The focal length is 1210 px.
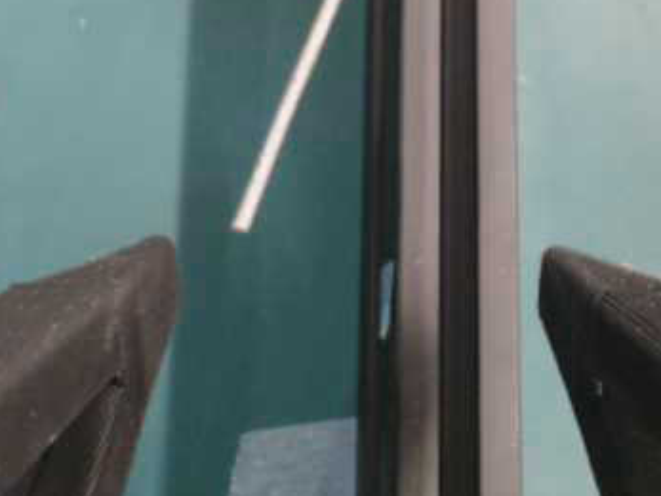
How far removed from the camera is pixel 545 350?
0.22 m

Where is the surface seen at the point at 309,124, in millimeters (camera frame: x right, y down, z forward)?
(-4, -22, 219)

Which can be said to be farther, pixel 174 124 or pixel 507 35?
pixel 174 124

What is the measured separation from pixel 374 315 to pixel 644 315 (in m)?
0.06

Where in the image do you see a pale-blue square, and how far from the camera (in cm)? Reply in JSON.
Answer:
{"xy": [292, 479], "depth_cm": 20.3}

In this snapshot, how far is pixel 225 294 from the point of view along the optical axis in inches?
8.17

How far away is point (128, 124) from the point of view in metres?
0.21

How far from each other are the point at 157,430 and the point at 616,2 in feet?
0.41

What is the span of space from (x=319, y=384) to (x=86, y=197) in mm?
51

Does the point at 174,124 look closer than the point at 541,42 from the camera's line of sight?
Yes

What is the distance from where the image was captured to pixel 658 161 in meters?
0.24

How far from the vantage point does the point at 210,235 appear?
20.9 cm

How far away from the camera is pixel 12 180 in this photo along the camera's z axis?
20.2 centimetres

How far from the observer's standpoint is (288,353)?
0.683ft

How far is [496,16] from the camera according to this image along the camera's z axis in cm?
19.1

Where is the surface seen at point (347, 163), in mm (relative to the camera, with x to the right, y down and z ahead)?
(3, -15, 219)

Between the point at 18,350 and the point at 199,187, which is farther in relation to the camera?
the point at 199,187

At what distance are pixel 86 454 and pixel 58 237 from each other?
2.82 inches
